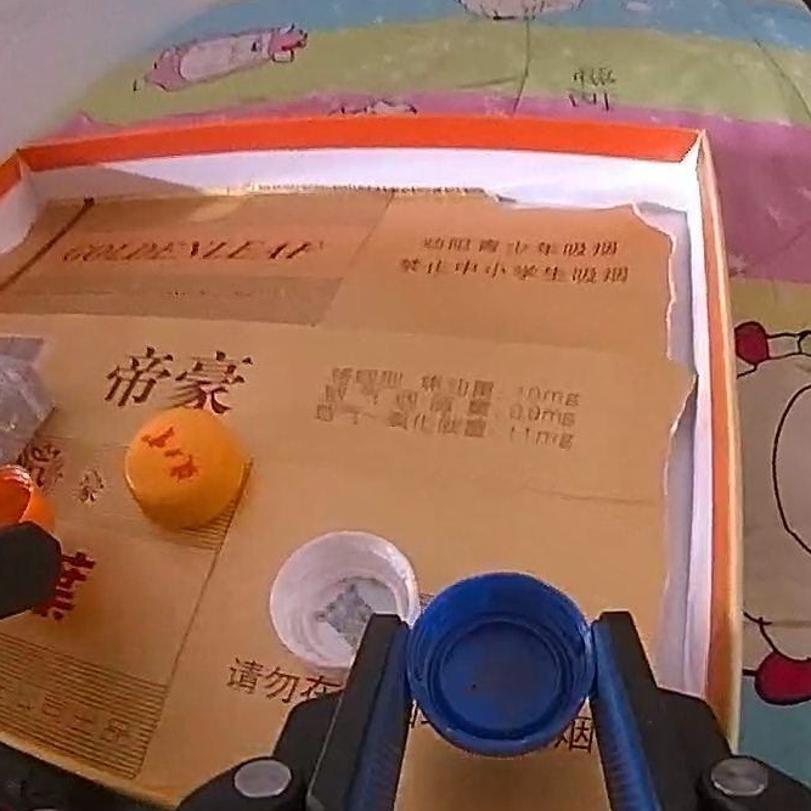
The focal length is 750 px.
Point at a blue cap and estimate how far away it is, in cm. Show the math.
Position in the image: (501, 648)
Opposite edges: (500, 573), (500, 755)
Span in pixels = 755 - 573 = 182 px
Physical span ≈ 3.0 cm
Depth = focal length · physical span / span in pixels = 750 · 3.0 / 182 = 12.4 cm
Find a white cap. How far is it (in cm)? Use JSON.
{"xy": [345, 578], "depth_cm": 15.1}
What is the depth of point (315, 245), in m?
0.25
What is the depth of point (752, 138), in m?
0.30
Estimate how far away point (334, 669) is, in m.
0.14
